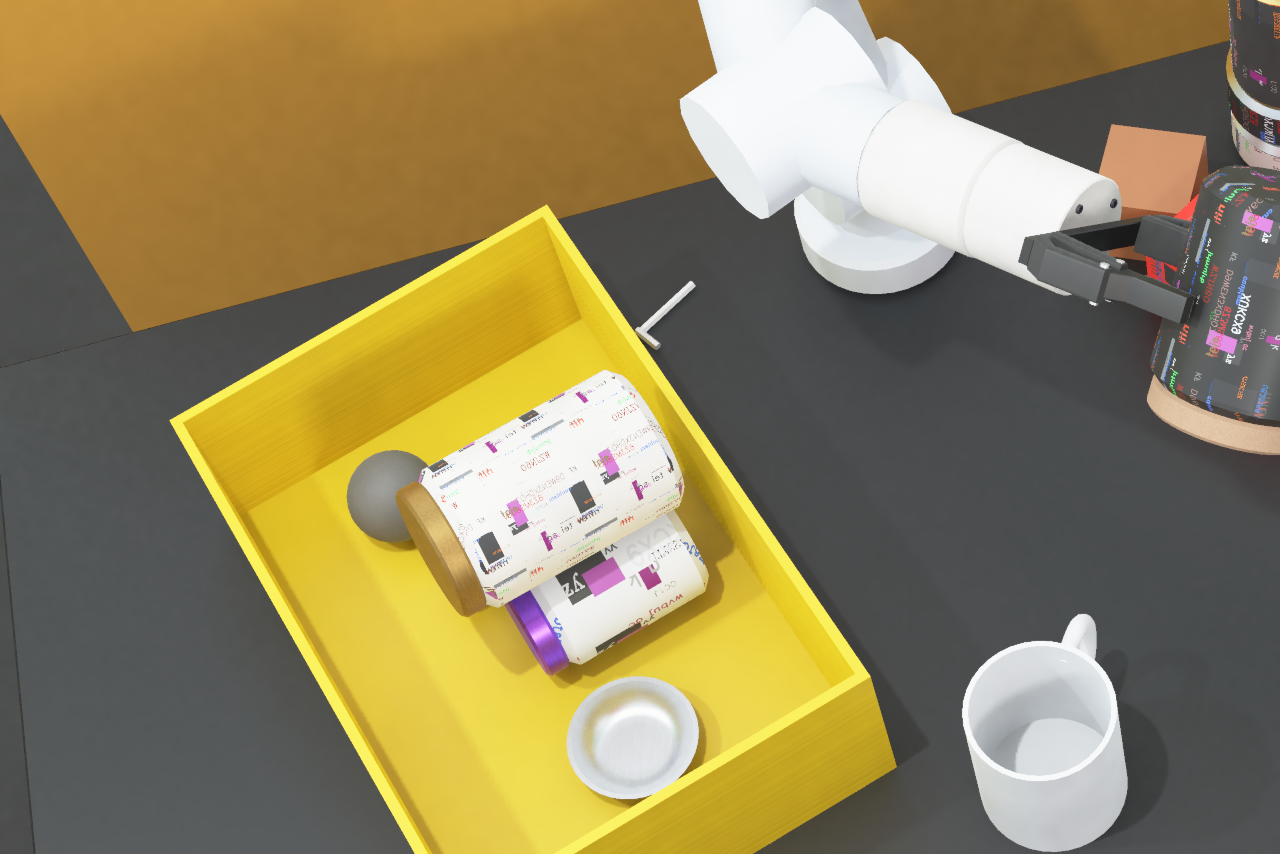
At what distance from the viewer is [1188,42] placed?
2578 mm

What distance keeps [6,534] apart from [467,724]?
0.344 m

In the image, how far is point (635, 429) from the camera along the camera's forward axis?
1818 millimetres

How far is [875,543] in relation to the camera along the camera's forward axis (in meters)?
1.933

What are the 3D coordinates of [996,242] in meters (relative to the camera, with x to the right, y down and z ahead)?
(0.180, -0.093, 1.634)

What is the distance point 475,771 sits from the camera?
6.247ft

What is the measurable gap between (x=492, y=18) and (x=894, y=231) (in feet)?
1.675

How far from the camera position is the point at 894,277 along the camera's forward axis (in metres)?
2.001

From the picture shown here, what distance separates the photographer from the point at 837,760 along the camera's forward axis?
181.3cm

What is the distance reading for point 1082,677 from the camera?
5.863 ft

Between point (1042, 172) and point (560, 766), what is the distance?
49.0cm

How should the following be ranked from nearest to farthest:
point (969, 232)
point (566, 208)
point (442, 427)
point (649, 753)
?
point (969, 232), point (649, 753), point (442, 427), point (566, 208)

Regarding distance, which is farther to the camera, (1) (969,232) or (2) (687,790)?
(2) (687,790)

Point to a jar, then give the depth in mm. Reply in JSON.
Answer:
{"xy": [610, 594], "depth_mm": 1875}

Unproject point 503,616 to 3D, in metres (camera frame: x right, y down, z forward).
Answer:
(-0.082, 0.114, 1.953)

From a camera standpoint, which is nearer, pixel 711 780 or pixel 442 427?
pixel 711 780

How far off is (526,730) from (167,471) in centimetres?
31.2

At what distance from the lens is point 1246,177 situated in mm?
1566
